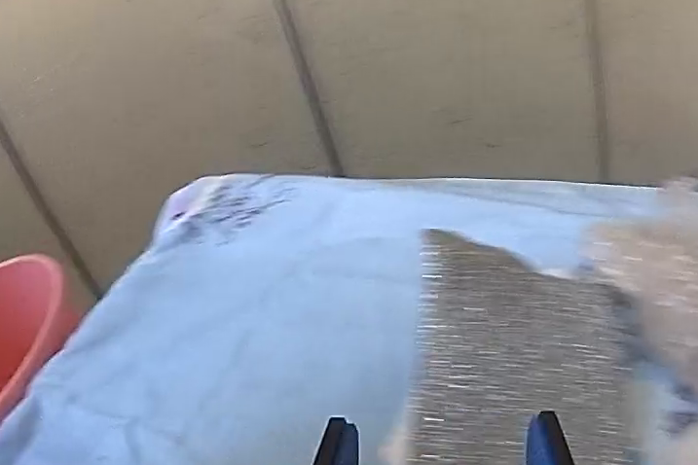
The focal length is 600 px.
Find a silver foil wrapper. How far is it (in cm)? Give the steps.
Location: (511, 340)
Edge pixels: (415, 387), (628, 411)
Span in the image = sqrt((628 - 415)^2 + (411 - 387)^2) = 214 px
Real span: about 8.2 cm
Depth = focal length * real span / span in the image = 600 * 8.2 / 214 = 23.0 cm
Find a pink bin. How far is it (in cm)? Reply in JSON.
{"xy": [13, 314], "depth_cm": 43.2}
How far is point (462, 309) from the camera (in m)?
0.24
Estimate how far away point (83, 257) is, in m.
0.73
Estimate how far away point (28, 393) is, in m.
0.29
